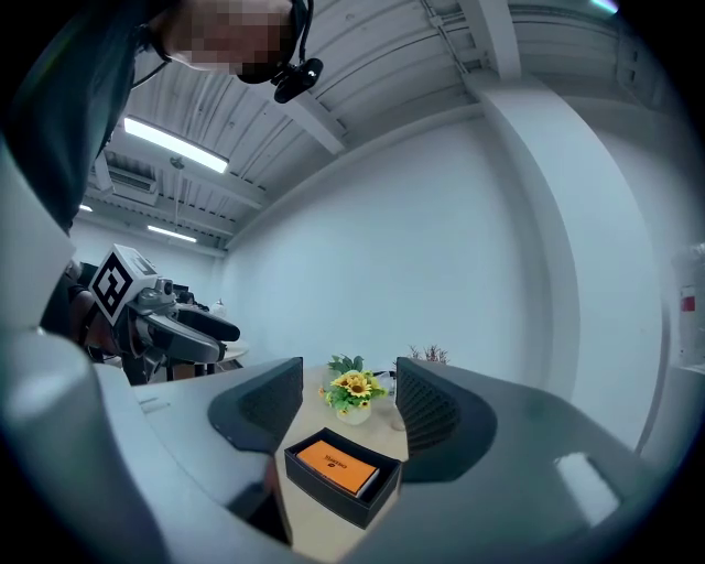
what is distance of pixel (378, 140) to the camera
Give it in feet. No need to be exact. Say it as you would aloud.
Four feet.
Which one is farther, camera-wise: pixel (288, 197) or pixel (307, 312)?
Pixel (288, 197).
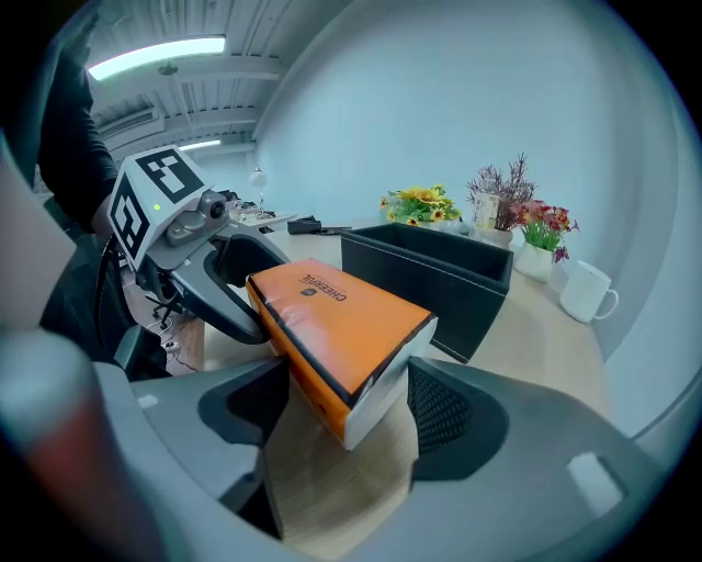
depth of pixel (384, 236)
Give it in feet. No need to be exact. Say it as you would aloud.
One foot.
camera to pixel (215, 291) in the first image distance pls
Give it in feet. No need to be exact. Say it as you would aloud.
Twelve feet.
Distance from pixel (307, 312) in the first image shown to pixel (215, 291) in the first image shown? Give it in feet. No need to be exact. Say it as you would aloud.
Thirteen feet.
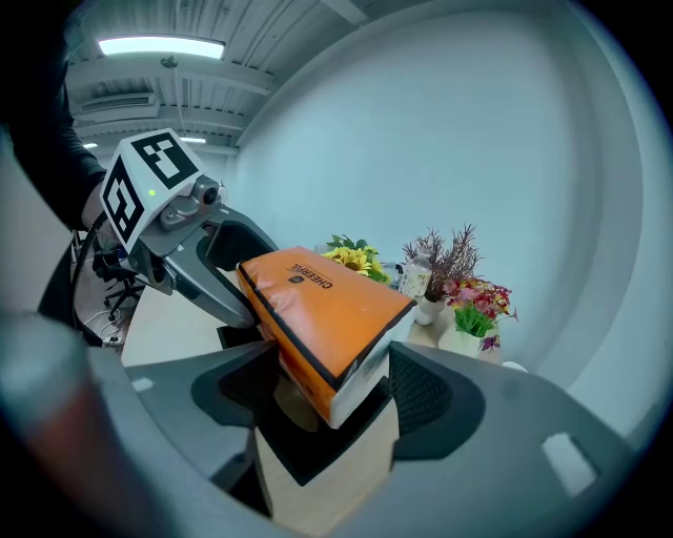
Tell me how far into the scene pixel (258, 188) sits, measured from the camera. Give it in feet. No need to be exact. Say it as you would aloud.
Seven feet.
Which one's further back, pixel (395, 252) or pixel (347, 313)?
Pixel (395, 252).
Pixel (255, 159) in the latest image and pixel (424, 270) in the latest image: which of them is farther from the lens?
Pixel (255, 159) in the latest image.
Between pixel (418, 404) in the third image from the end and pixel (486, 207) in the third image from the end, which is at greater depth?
Pixel (486, 207) in the third image from the end.
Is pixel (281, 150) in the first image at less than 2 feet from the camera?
No.
